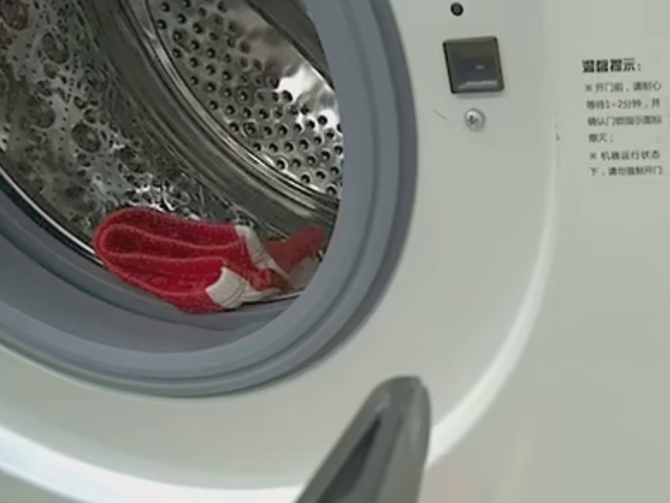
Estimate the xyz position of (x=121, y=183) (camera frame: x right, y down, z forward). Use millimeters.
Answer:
(-153, -46, 698)

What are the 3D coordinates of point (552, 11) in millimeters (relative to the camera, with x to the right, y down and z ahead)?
(69, -78, 278)

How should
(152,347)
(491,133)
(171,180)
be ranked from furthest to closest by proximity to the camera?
(171,180), (152,347), (491,133)

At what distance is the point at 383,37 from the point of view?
0.32 metres

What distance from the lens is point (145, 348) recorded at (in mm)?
449

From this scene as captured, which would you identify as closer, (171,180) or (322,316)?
(322,316)

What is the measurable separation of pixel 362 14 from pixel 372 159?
51 millimetres

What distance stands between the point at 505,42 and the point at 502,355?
0.13 meters

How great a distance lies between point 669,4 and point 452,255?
0.424ft

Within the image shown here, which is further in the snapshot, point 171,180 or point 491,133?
point 171,180

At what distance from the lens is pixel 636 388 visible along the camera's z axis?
321 mm

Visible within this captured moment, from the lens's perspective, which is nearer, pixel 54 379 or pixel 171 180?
pixel 54 379

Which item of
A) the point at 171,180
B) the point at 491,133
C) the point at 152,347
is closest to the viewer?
the point at 491,133

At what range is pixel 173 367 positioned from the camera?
1.426ft

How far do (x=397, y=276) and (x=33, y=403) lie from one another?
0.23 meters

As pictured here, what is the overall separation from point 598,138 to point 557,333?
8.0 cm

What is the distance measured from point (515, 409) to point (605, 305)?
65mm

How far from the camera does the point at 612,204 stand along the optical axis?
0.29 m

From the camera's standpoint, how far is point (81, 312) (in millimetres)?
484

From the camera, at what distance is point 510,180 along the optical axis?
0.32 metres

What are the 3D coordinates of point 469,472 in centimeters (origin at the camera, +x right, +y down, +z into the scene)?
(5.7, 9.9, 37.3)

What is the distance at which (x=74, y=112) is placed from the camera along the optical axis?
0.69 meters

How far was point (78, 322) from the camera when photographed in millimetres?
476
